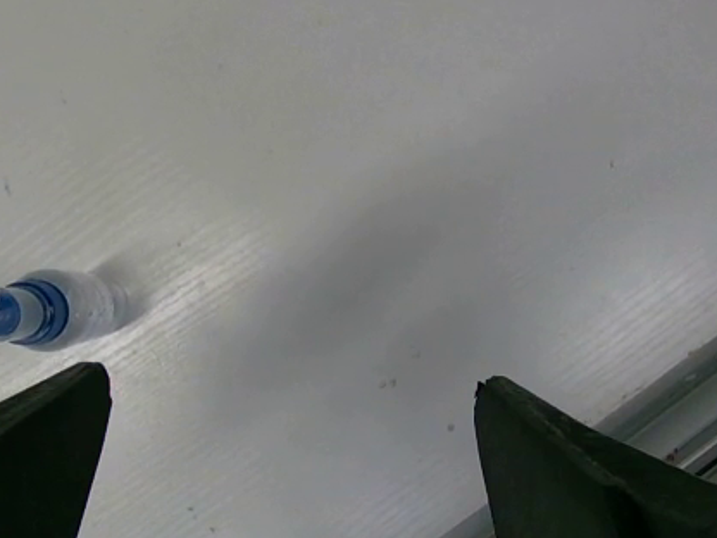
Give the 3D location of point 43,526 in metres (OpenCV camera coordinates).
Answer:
(-0.054, 0.044, 0.111)

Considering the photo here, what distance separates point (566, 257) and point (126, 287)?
225 mm

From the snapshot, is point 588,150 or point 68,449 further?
point 588,150

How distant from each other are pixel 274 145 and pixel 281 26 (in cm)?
5.9

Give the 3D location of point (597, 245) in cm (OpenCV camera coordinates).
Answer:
(12.5, -1.2, 36.4)

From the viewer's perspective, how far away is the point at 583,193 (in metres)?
0.363

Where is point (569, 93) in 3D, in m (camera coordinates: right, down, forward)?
(0.109, -0.090, 0.364)

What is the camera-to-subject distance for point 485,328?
13.90 inches

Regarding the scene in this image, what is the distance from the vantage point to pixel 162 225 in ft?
1.083

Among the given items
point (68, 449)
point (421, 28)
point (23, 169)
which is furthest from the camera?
point (421, 28)

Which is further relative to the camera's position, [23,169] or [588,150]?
[588,150]

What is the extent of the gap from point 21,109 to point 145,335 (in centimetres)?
12.5

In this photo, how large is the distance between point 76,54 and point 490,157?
0.695ft

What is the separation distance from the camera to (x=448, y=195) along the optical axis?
0.352 m

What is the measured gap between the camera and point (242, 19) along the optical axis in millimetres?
339

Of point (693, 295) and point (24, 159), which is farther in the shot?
point (693, 295)

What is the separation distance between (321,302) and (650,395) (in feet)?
0.605

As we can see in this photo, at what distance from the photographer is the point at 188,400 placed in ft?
1.080

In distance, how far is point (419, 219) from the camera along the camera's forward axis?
350mm

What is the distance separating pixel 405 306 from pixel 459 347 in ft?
0.116

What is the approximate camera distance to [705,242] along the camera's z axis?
373 millimetres

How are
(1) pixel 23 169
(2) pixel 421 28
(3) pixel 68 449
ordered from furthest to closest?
(2) pixel 421 28 > (1) pixel 23 169 > (3) pixel 68 449

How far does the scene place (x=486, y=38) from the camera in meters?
0.358
